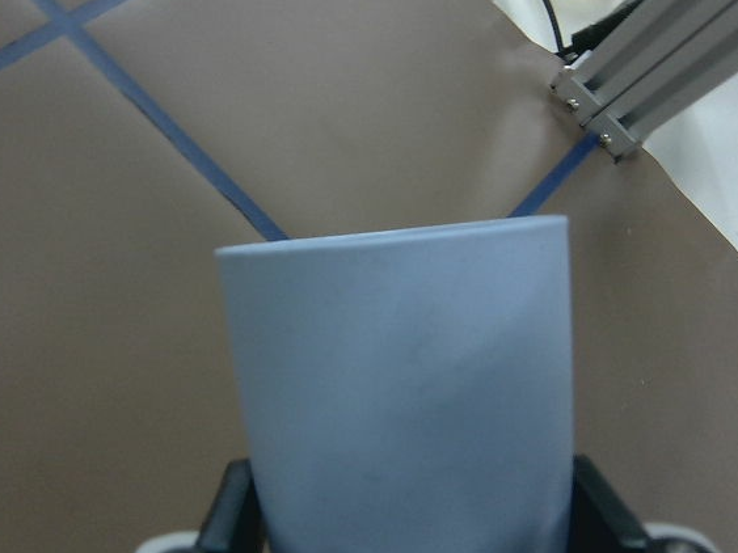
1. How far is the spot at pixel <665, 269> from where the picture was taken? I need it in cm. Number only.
39.3
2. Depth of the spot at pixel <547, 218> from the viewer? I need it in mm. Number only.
121
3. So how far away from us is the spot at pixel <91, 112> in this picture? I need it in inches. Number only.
11.9
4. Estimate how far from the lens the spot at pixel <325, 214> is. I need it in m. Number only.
0.329
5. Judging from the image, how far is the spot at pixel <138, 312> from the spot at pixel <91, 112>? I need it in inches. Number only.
4.2
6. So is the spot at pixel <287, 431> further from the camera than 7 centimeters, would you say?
Yes
